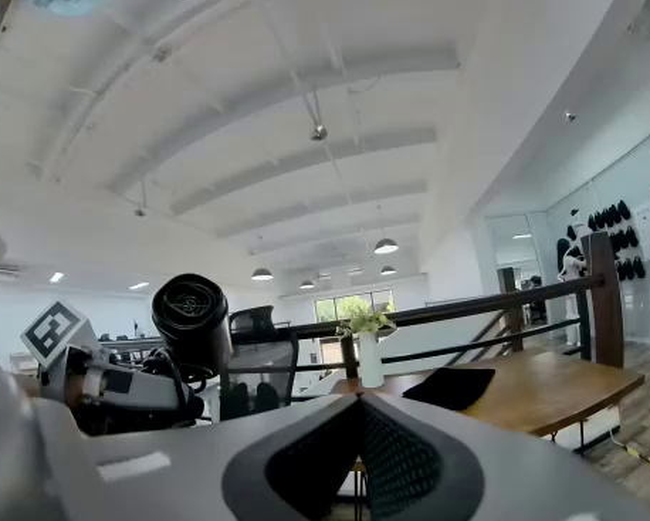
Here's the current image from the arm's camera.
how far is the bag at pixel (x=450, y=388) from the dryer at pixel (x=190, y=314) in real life 0.78 metres
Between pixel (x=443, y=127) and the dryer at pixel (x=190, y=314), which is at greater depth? pixel (x=443, y=127)
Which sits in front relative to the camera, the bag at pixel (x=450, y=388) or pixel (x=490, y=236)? the bag at pixel (x=450, y=388)
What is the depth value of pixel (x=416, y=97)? 2.58 metres
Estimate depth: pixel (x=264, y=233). 5.66 metres
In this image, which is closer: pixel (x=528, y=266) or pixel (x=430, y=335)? pixel (x=430, y=335)
